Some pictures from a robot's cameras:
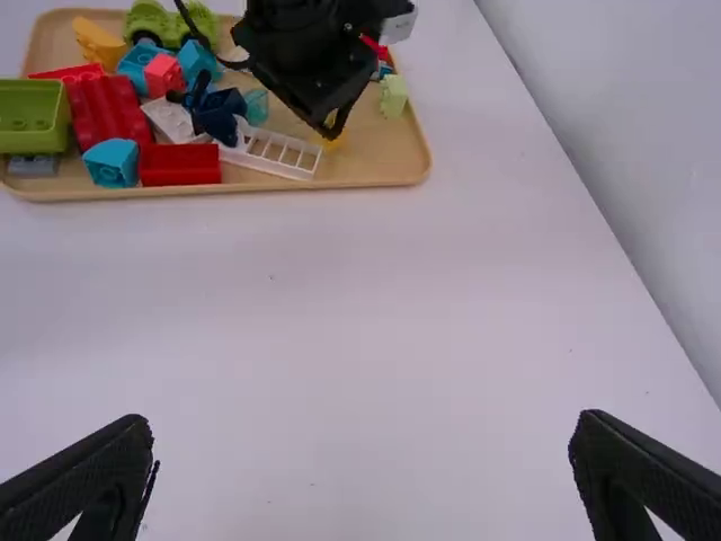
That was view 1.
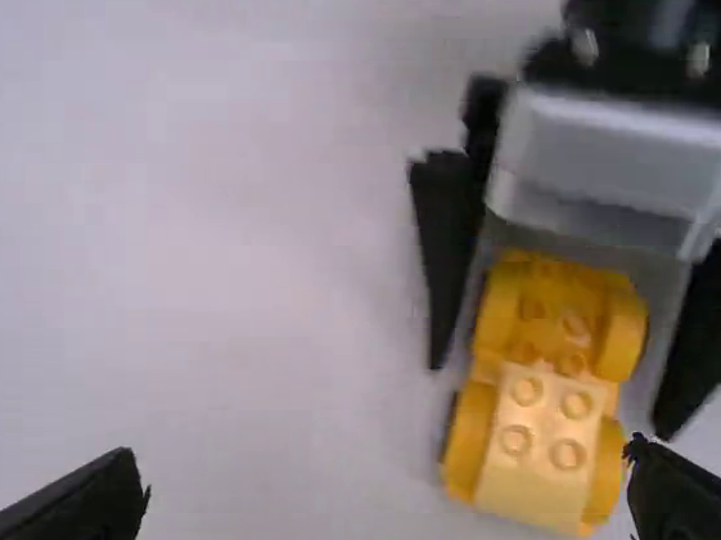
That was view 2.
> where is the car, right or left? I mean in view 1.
left
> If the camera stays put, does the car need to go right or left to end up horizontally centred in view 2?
left
